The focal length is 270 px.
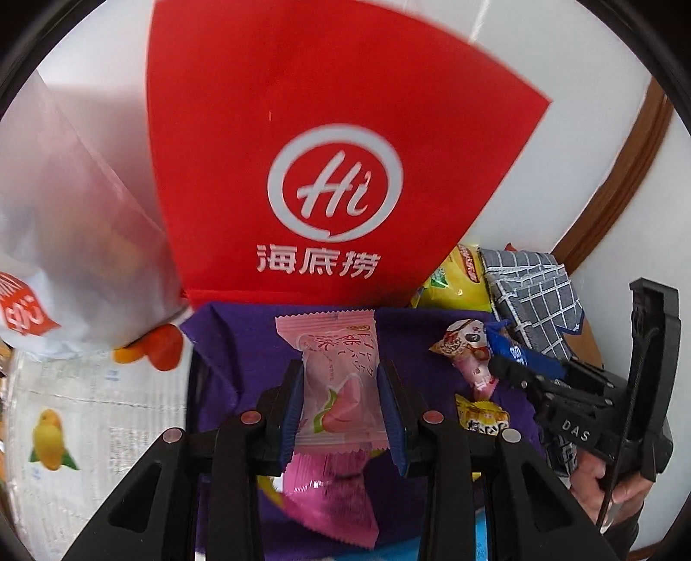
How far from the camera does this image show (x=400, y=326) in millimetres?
270

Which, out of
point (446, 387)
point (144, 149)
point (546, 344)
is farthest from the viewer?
point (546, 344)

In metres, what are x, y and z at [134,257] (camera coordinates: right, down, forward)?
(-0.166, -0.034, 0.166)

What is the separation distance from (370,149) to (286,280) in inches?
4.86

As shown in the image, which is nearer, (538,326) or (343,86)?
(343,86)

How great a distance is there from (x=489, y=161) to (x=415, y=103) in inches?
2.65

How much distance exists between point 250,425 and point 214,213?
133 millimetres

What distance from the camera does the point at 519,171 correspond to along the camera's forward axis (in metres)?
0.285

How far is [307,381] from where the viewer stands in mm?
109

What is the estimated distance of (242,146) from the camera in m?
0.117

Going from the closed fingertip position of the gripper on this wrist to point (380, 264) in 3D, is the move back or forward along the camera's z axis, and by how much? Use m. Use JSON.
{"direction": "forward", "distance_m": 0.084}

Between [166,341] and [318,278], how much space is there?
6.36 inches

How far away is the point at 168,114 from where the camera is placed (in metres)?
0.087

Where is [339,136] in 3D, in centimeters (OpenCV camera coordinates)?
(-0.1, -8.8, 12.4)

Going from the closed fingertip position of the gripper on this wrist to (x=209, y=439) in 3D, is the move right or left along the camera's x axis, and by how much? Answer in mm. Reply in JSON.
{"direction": "left", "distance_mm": 40}

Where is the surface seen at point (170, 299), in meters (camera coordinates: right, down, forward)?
(-0.166, 0.000, 0.221)

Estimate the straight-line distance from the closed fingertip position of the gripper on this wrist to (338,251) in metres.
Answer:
0.097

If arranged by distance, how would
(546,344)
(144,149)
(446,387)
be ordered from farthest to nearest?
1. (546,344)
2. (446,387)
3. (144,149)

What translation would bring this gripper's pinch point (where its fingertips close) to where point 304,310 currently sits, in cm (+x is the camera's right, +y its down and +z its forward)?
(-3.3, -2.5, 10.8)

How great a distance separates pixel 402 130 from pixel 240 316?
0.193 meters

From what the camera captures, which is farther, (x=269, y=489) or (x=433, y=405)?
(x=433, y=405)

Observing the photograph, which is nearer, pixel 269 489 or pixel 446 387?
pixel 269 489

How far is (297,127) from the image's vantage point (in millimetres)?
116

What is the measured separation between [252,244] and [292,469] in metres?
0.149

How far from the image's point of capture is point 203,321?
7.96 inches

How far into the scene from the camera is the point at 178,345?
21.9 cm

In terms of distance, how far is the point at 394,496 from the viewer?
0.178m
